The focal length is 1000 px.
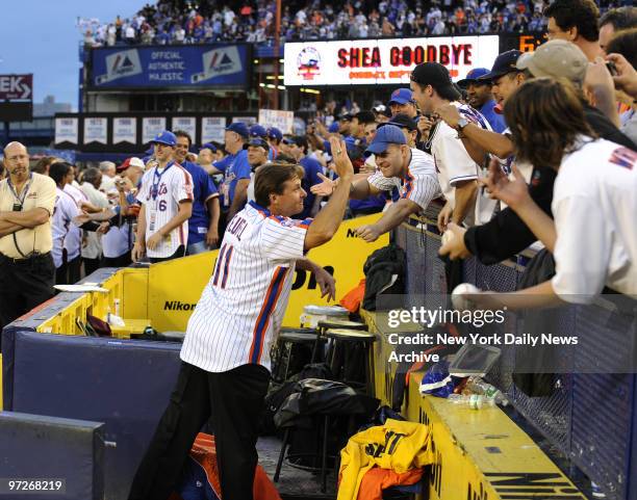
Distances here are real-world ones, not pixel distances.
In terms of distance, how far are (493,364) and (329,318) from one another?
3.32m

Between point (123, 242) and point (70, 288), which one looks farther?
point (123, 242)

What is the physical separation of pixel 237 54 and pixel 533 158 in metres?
43.4

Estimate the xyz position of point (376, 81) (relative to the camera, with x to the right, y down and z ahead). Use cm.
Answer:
(222, -649, 3844)

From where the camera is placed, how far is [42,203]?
8688 mm

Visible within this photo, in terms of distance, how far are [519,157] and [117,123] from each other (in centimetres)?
3356

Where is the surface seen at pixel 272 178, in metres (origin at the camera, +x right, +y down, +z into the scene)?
(-0.24, -0.37, 5.16)

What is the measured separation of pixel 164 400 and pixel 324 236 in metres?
1.43

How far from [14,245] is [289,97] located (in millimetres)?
37800

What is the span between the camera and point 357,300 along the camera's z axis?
8.40 metres

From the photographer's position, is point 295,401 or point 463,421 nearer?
point 463,421

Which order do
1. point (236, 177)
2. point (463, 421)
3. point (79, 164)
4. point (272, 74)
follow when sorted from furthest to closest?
point (272, 74) > point (79, 164) > point (236, 177) > point (463, 421)

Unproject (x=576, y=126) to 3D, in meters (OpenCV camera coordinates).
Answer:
(0.74, -0.35, 2.85)

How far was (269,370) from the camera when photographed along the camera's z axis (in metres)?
5.12

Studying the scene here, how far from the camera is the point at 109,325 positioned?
25.6 ft

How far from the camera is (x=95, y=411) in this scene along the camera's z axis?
18.5 feet

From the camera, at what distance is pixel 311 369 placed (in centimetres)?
705

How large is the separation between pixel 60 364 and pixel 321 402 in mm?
1567

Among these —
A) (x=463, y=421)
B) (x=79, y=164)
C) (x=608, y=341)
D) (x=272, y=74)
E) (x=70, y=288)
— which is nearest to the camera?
(x=608, y=341)

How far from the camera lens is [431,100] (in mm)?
5516

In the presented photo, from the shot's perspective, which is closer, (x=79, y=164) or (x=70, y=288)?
(x=70, y=288)

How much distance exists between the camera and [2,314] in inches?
354

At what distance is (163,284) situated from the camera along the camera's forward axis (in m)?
9.84
